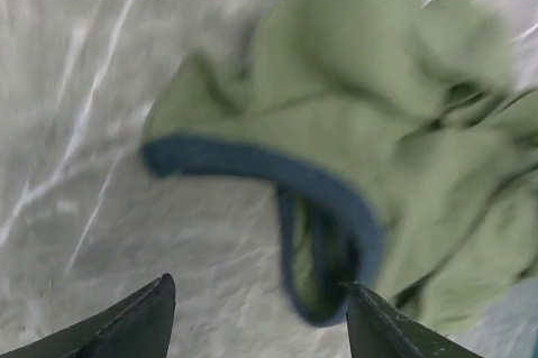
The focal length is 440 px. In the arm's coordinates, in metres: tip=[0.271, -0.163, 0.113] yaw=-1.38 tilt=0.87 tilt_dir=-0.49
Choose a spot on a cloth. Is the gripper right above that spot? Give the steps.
Cloth: at (437, 184)
Where the gripper would land: (157, 236)
Gap right in the image ≈ 0.148 m
Gap up in the image ≈ 0.023 m
Image right, in the arm's axes = (cos(yaw), sin(yaw)) = (cos(-1.38), sin(-1.38)) = (0.190, -0.982)
Image up, in the arm's axes = (-sin(yaw), cos(yaw)) = (0.982, 0.190)
Move = gap right × image right + gap up × image up = 0.148 × (0.190, -0.982) + 0.023 × (0.982, 0.190) = (0.051, -0.141) m
Target = tip + move = (0.271, -0.163) + (0.051, -0.141) = (0.322, -0.304) m
Distance to move = √(0.051² + (-0.141)²) = 0.150 m
Lined up (within 0.02 m)? 0.150 ≥ 0.02, so no
